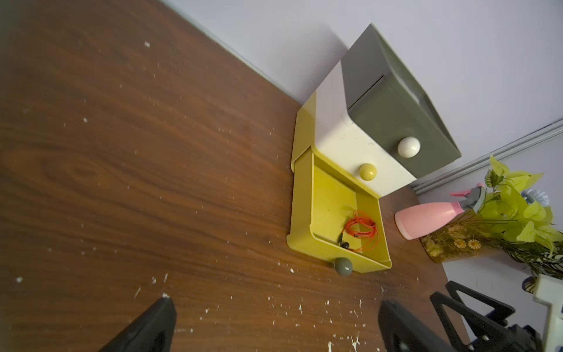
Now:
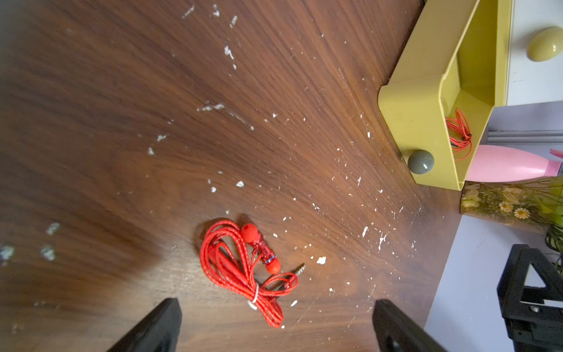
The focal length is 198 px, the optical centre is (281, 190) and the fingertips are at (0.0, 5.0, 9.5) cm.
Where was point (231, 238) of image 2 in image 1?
out of view
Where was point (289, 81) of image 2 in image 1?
[211, 282]
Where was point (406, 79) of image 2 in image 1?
[296, 229]
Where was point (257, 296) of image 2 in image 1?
out of view
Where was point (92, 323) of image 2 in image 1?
out of view
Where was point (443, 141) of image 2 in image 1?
[343, 251]
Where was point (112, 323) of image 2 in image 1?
out of view
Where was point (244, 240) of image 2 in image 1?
out of view
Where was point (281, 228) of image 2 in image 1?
out of view
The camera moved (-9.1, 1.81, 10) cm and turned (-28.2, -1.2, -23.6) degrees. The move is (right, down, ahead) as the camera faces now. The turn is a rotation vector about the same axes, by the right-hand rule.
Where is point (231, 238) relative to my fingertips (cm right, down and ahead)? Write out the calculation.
Same point in image 1: out of view, so can't triangulate
Depth ~ 13.7 cm
Right of the camera ~ -3.5 cm
Down from the camera ~ 3.0 cm
From the fingertips = (right, down, depth) - fingertips = (-3.5, 3.0, 13.7) - (0.0, 5.0, 9.5) = (-3.5, -2.0, 4.2) cm
Between the fingers? no
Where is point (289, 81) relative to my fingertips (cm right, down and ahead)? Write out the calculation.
Same point in image 1: (211, 282)
Lens distortion: small
Without the rotation = (211, 282) rotated by (28.2, 1.2, 23.6) degrees = (210, 149)
Parallax in x = 210 - 289 = -79 px
Pixels from centre = 210 - 281 = -71 px
Depth = (focal length * move right - pixels from centre * move ahead) / parallax = (198 * (-9.1) - (-71) * 10) / (-79) = (-1801.8 - (-710)) / (-79) = -1091.8 / (-79) = 13.8 cm
Right of the camera ~ 0.5 cm
Down from the camera ~ -7.2 cm
From the fingertips = (right, down, depth) - fingertips = (0.5, -7.2, 13.8) - (0.0, 5.0, 9.5) = (0.5, -12.2, 4.3) cm
Between the fingers? no
